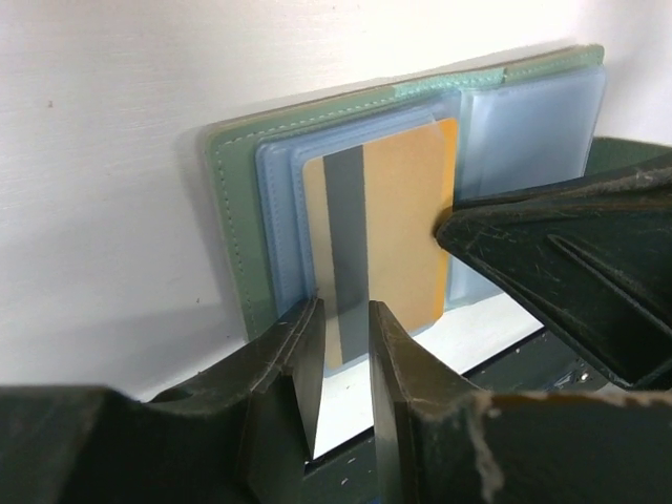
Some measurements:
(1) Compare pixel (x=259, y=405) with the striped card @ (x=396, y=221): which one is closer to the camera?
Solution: pixel (x=259, y=405)
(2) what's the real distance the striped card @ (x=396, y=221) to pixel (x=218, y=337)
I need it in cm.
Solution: 7cm
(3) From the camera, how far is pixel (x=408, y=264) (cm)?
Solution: 16cm
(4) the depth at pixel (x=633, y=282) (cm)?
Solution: 13cm
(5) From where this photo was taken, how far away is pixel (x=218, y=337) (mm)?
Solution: 145mm
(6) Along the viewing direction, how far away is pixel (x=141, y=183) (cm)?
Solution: 11cm
